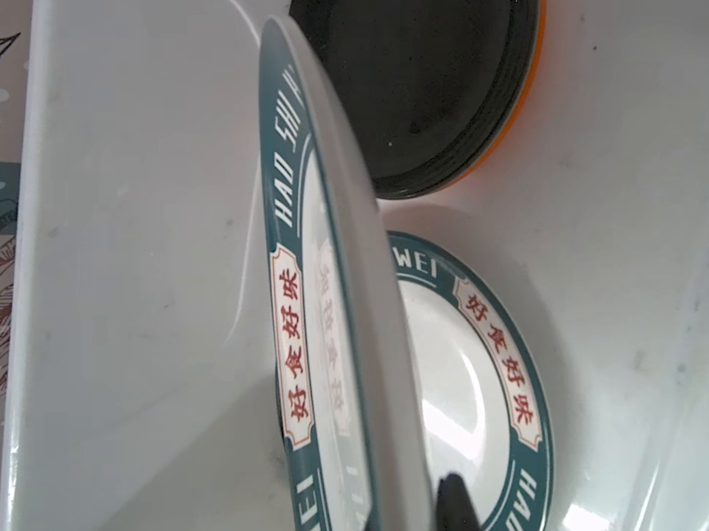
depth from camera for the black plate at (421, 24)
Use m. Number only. 0.230
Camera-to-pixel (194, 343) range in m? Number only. 0.315
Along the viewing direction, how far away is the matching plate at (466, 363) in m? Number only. 0.249
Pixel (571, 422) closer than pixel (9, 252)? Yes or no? yes
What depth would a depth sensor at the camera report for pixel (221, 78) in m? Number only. 0.274
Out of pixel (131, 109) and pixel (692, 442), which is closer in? pixel (692, 442)
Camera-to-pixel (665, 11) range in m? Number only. 0.173
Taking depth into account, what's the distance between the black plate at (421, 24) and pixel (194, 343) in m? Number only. 0.213
